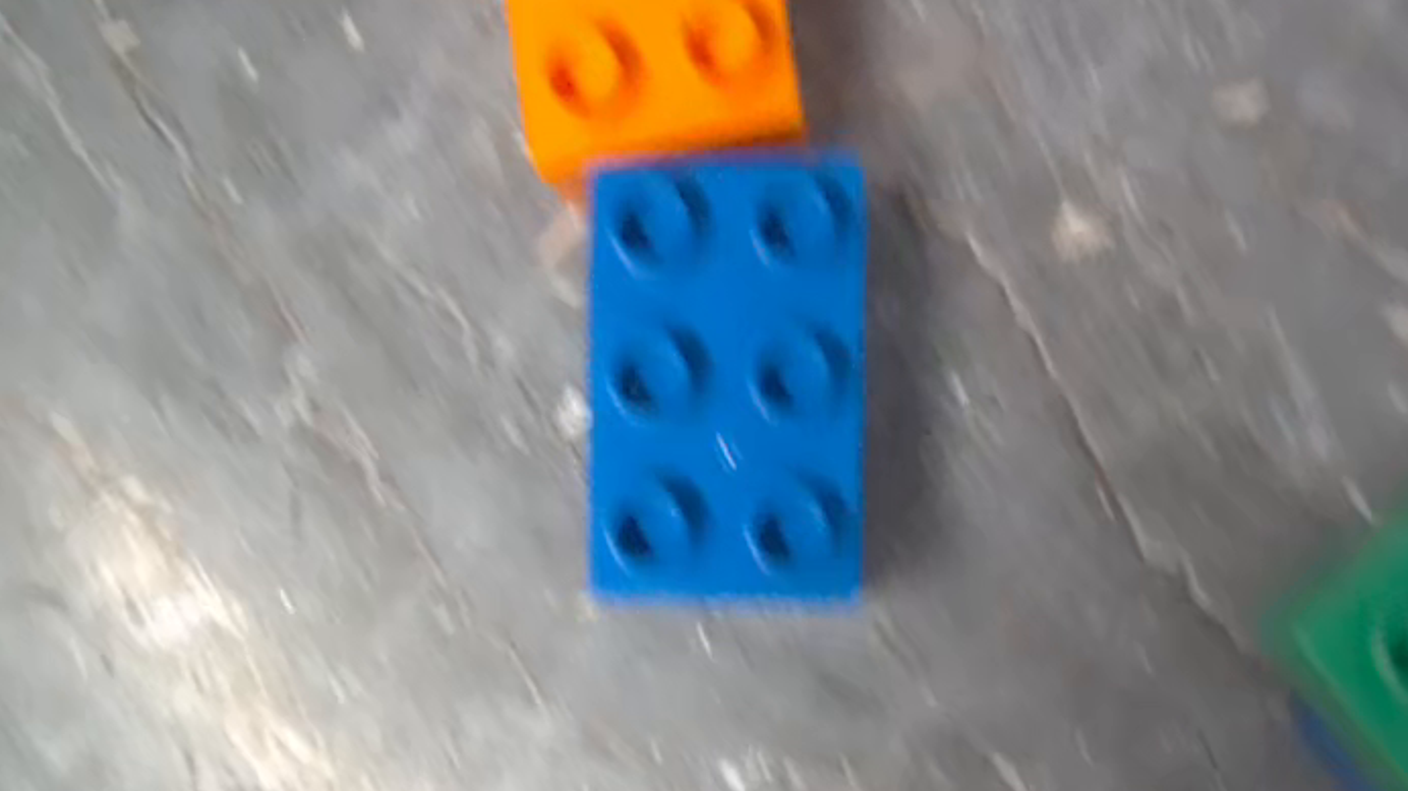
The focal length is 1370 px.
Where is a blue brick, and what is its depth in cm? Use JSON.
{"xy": [727, 287], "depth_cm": 15.6}
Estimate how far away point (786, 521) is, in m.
0.16
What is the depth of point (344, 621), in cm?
18.2
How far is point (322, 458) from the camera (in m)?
0.18
